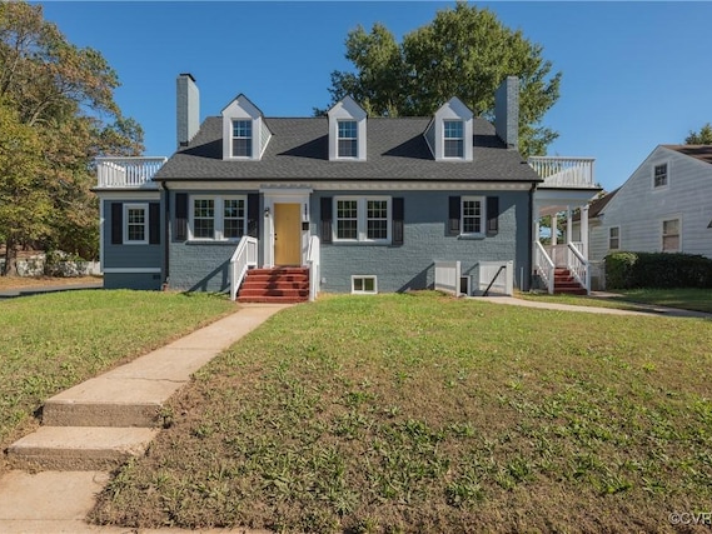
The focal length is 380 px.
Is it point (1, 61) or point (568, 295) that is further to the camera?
point (1, 61)

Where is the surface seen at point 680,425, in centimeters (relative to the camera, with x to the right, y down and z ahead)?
(252, 124, 300)

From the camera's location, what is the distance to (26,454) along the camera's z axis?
2.80 meters

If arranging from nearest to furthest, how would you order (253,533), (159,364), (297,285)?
(253,533)
(159,364)
(297,285)

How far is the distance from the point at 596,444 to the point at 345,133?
1254 cm

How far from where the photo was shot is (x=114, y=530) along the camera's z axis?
2181 mm

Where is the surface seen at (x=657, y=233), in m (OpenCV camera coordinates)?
(14.40, -1.62, 18.40)

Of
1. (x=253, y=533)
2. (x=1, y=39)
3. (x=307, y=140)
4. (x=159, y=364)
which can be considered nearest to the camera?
(x=253, y=533)

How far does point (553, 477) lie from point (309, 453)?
1.65 metres

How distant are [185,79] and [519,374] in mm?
14790

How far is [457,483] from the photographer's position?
2464 millimetres

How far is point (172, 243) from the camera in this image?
12.4 meters

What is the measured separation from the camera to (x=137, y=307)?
28.2 feet

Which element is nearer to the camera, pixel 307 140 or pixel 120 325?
pixel 120 325

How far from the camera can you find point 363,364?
406 centimetres

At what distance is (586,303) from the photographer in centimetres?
1023

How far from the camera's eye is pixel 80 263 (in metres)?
28.1

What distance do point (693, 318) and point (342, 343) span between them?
7.51m

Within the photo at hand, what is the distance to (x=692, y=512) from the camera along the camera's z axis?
2.31m

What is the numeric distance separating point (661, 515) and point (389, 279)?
35.3 ft

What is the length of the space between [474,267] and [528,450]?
10750 millimetres

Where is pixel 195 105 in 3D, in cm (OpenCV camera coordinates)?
(-610, -614, 1415)
